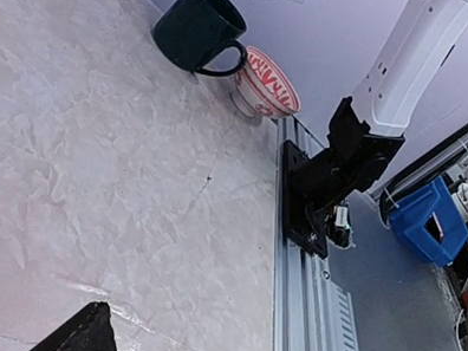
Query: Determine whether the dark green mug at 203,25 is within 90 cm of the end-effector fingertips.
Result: yes
